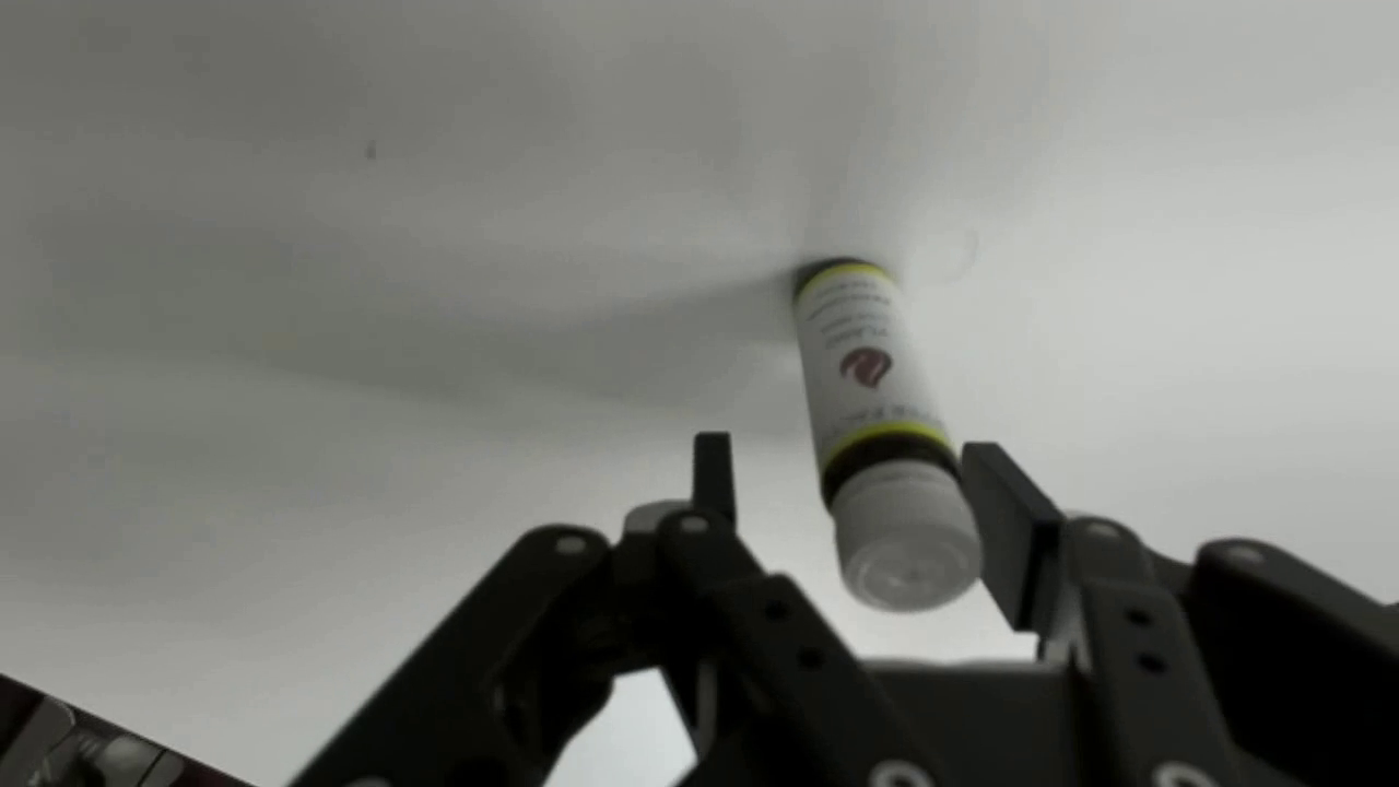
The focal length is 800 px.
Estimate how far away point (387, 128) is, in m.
0.157
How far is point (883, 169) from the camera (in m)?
0.159
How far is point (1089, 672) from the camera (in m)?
0.088
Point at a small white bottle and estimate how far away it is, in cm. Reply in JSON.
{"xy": [886, 457], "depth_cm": 12.2}
